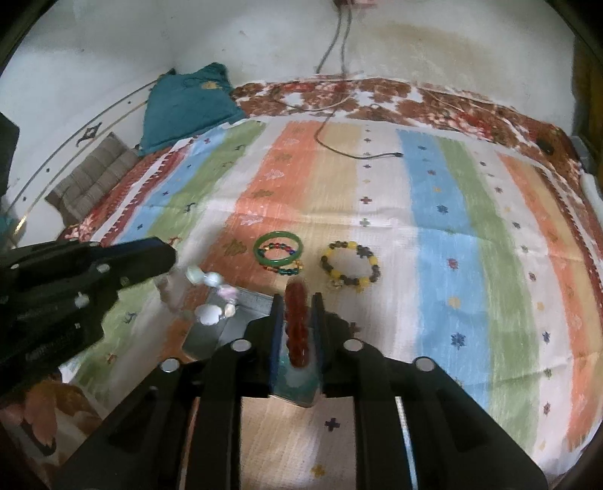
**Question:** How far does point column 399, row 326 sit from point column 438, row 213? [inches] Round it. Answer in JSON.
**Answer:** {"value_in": 9}

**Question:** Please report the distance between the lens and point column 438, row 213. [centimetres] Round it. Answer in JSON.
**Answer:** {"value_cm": 35}

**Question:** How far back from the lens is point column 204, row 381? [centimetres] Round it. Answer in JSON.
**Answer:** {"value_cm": 6}

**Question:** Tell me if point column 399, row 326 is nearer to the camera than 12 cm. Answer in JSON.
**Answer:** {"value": false}

